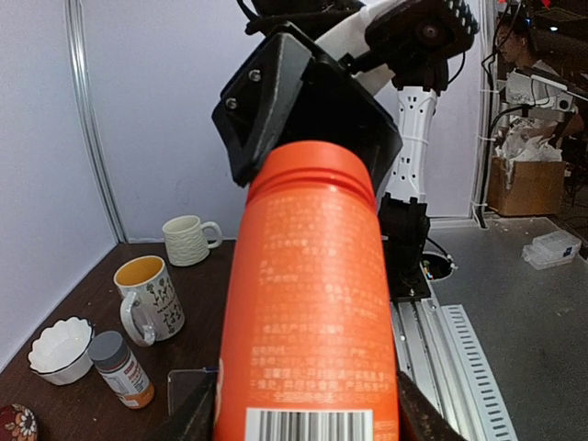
What is the distance between the camera and pixel x=97, y=104? (Unit: cm) Round it. Leave out the unit. -> 69
How much distance lies between pixel x=97, y=104 and pixel x=171, y=381, point to point? (Unit: cm) Round it. Leave out the unit. -> 75
Tell me the distance from the camera to pixel x=159, y=322. (Unit: cm) Round it. Leave out the unit. -> 44
Find the distance between pixel x=234, y=410 and pixel x=349, y=53. (Unit: cm) Round it. Leave out the unit. -> 17
Depth reading at pixel x=505, y=180? (Unit: cm) Round it. Leave out the unit. -> 68
Say the depth of pixel x=539, y=114. (Unit: cm) Round it. Leave out the unit. -> 57
what is distance between pixel x=159, y=322 and pixel x=539, y=114
(Unit: cm) Round it. Leave out the unit. -> 93
